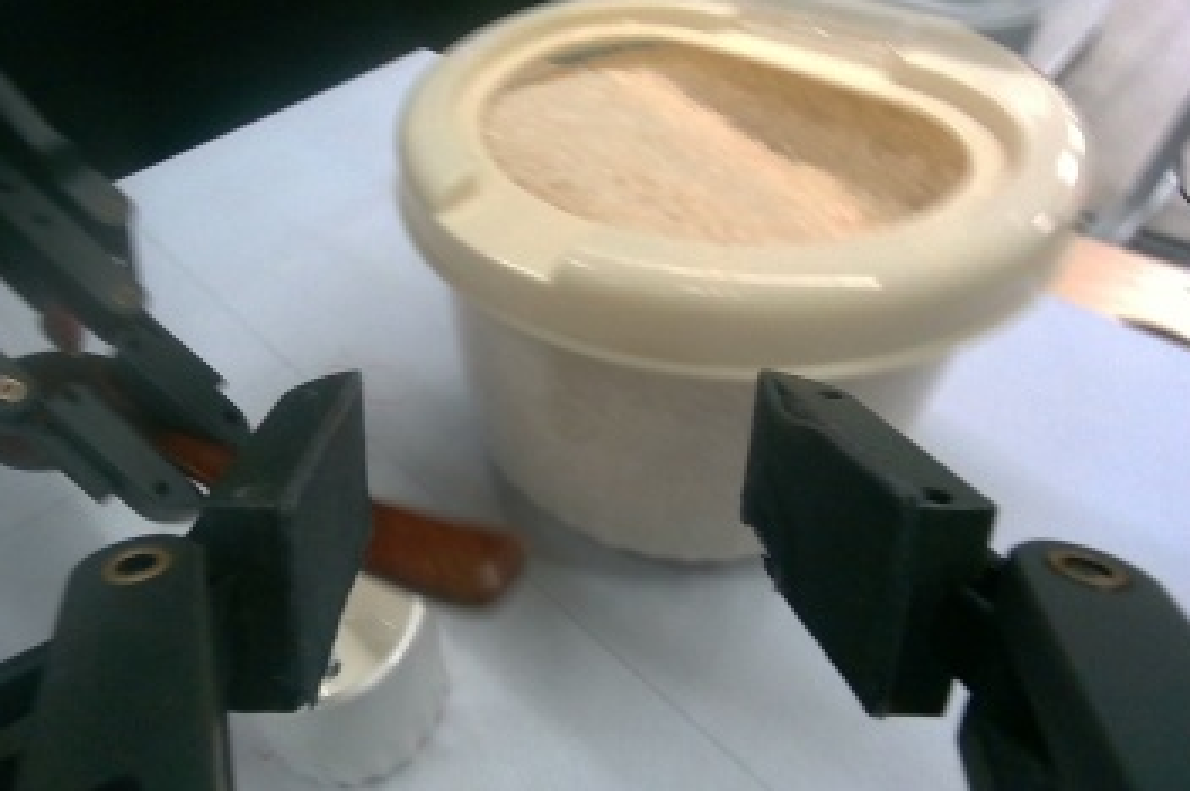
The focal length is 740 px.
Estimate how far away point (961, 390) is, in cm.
32.7
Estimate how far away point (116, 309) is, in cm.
17.7
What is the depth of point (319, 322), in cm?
39.4
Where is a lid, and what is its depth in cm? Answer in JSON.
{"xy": [660, 299], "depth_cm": 16.5}
